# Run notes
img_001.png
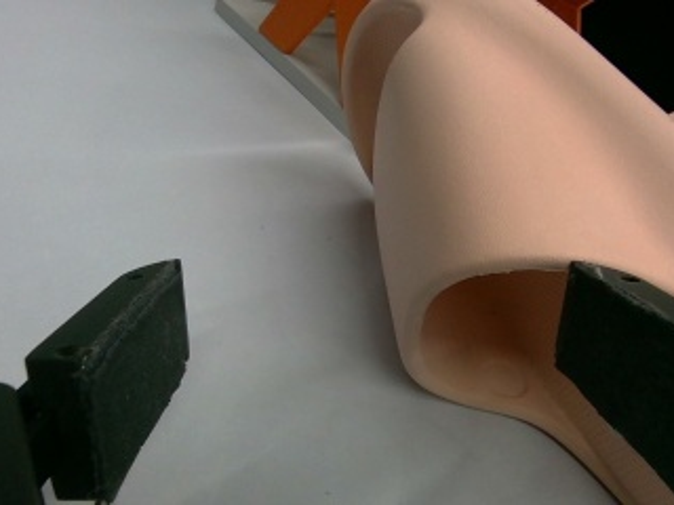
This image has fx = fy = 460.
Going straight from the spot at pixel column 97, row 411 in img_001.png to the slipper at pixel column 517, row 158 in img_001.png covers 93mm.
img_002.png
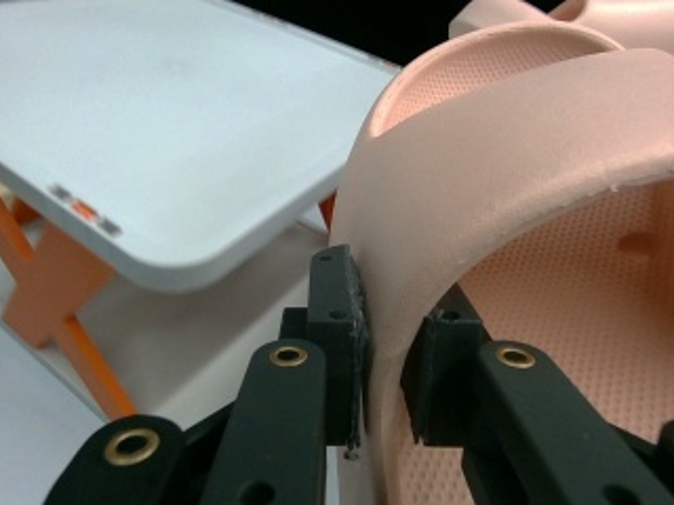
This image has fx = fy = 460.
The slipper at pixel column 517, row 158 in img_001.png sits 101mm from the camera.
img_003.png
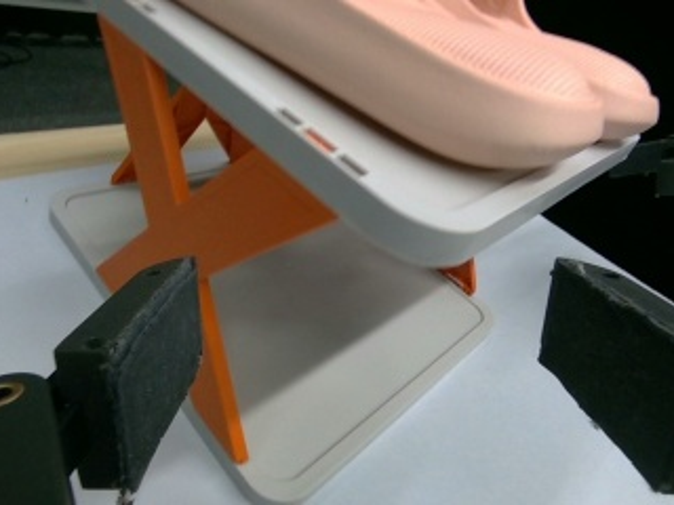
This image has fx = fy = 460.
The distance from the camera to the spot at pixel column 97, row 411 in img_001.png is 64mm.
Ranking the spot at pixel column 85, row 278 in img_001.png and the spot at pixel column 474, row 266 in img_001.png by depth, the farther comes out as the spot at pixel column 85, row 278 in img_001.png.
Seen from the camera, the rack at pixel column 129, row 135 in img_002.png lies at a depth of 203mm.
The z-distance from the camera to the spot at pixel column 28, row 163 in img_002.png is 174mm.
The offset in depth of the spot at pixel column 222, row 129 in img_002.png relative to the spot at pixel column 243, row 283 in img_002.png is -145mm.
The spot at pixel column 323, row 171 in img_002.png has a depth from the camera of 203mm.
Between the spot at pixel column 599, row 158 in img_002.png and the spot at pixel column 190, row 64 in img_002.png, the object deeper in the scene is the spot at pixel column 190, row 64 in img_002.png.
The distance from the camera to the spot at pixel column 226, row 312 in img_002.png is 342mm.
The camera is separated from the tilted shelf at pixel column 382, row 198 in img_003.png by 115mm.
